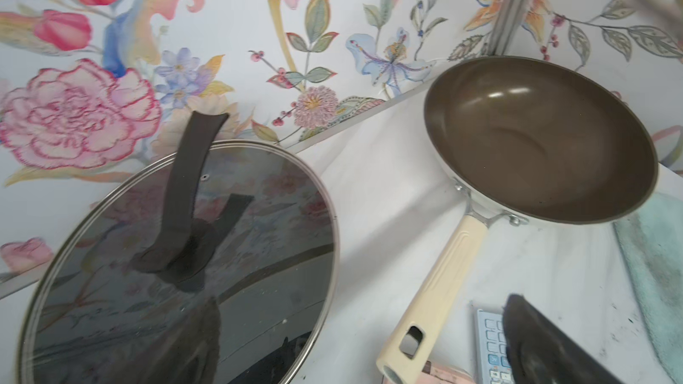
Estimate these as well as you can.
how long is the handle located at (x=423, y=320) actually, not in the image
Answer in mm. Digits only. 170
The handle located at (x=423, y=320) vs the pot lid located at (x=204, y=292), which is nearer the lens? handle
